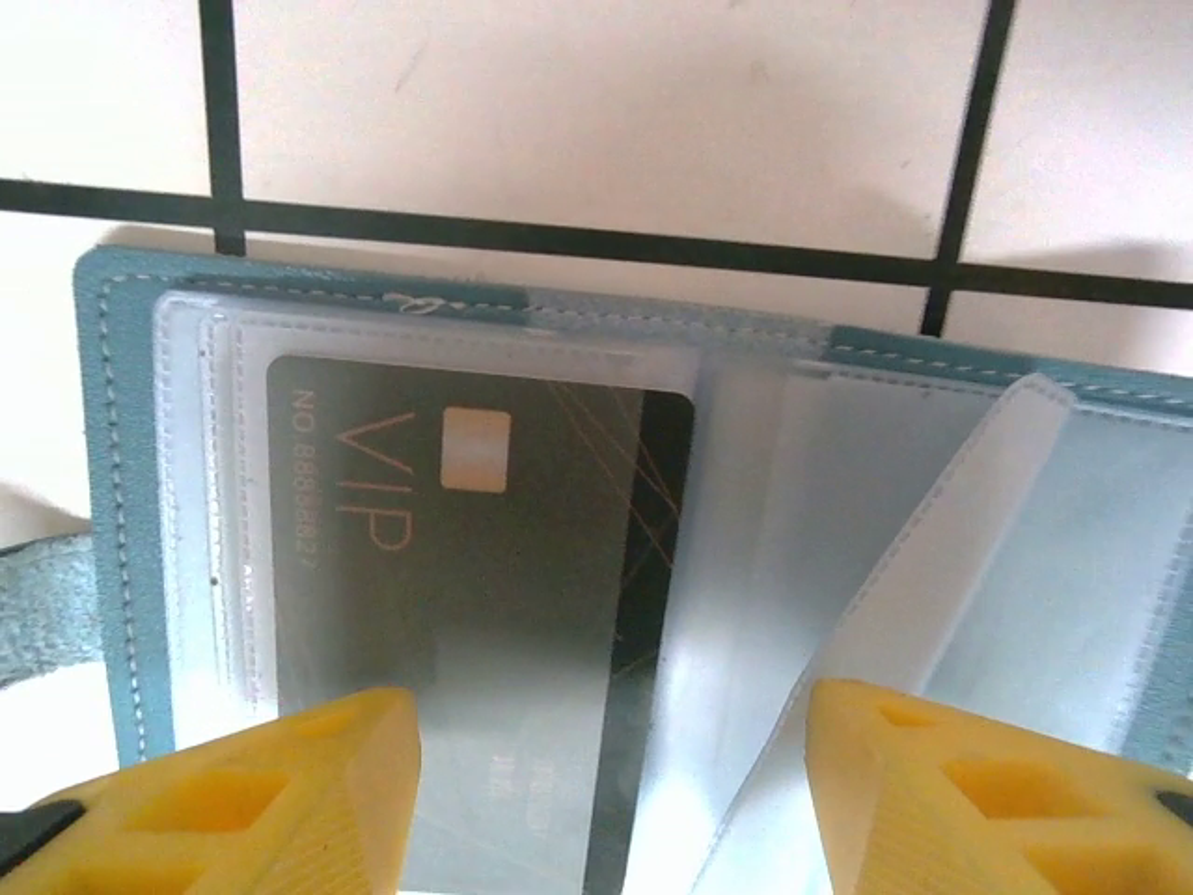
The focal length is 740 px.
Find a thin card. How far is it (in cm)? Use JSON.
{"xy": [474, 523], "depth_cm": 10.1}
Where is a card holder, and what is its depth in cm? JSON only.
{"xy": [830, 429], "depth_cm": 10.2}
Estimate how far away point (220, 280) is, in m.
0.094
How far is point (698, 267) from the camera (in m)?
0.103
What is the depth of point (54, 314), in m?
0.098
